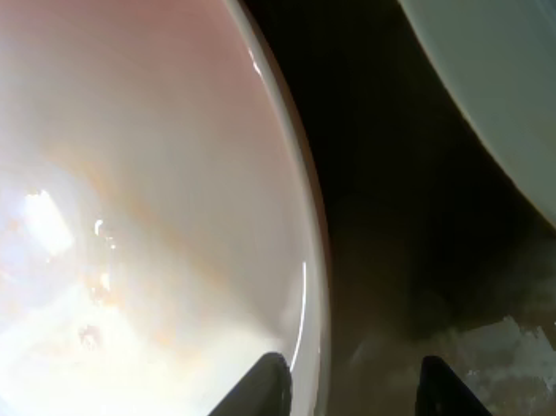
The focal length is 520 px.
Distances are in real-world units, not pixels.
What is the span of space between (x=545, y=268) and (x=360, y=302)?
0.039 metres

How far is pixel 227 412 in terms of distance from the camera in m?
0.073

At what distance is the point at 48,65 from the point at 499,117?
0.327ft

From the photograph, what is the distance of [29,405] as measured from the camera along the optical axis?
0.166 meters

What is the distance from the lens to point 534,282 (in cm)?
8.9

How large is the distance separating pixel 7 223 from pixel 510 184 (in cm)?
12.3

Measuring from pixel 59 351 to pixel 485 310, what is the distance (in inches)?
4.51

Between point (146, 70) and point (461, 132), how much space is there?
0.064 m

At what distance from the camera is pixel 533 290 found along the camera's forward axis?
0.090 metres

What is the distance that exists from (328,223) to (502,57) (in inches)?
2.14

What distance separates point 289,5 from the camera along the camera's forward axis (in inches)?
3.68

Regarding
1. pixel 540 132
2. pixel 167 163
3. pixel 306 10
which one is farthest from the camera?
pixel 167 163

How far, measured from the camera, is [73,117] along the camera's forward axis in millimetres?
120

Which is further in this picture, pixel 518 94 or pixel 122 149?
pixel 122 149

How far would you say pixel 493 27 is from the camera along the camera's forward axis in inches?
2.30

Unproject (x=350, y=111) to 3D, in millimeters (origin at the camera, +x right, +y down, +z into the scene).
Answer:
(14, -18, 95)

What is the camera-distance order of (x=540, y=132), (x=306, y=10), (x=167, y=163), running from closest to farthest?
1. (x=540, y=132)
2. (x=306, y=10)
3. (x=167, y=163)

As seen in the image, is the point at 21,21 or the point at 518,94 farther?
the point at 21,21

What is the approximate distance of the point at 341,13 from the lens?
0.293ft

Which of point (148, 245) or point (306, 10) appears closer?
point (306, 10)

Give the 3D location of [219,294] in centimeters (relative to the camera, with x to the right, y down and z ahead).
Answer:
(-1.2, 1.9, 11.7)

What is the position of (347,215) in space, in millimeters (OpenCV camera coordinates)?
(14, 2, 104)

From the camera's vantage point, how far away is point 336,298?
0.369ft
